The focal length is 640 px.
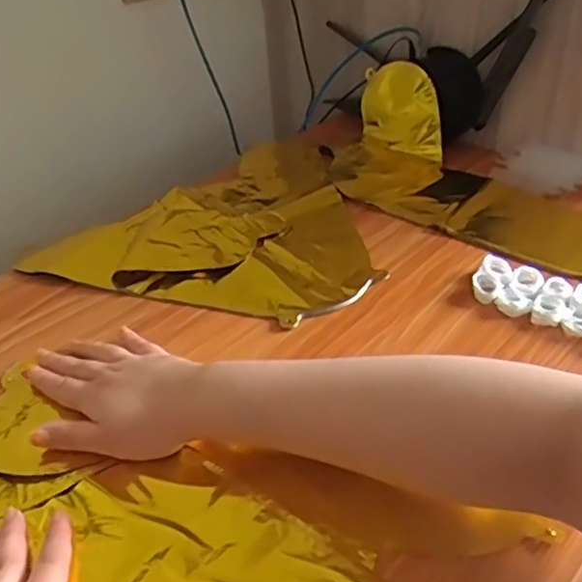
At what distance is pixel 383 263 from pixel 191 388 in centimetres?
26.6

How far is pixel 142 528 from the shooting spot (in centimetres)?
40.4

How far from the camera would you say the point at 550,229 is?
0.65 meters

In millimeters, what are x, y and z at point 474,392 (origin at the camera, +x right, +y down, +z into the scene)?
(101, 56, 354)

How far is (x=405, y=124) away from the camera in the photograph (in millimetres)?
816

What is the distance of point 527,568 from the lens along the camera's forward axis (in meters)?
0.38

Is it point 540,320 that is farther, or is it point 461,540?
point 540,320

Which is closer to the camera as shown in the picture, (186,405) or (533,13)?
(186,405)

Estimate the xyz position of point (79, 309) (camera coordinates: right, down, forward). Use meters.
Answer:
(-0.192, 0.017, 0.581)

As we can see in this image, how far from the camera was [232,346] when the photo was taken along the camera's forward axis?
21.81 inches

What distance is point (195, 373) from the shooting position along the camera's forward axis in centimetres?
43.6

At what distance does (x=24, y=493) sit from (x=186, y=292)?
9.22 inches

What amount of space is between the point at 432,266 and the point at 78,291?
1.106 feet

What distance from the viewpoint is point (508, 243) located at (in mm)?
646

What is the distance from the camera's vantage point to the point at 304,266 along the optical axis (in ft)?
2.05

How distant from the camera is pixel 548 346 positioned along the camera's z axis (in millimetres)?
512

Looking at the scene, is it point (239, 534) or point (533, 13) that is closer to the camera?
point (239, 534)

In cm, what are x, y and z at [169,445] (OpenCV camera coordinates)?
(-8.3, 10.6, 43.8)

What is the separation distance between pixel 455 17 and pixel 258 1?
0.32 m

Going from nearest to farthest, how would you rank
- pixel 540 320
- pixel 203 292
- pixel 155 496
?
pixel 155 496
pixel 540 320
pixel 203 292

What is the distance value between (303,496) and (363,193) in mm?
482

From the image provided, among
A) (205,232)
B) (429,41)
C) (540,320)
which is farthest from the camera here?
(429,41)

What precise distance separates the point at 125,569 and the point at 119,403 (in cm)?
11.0
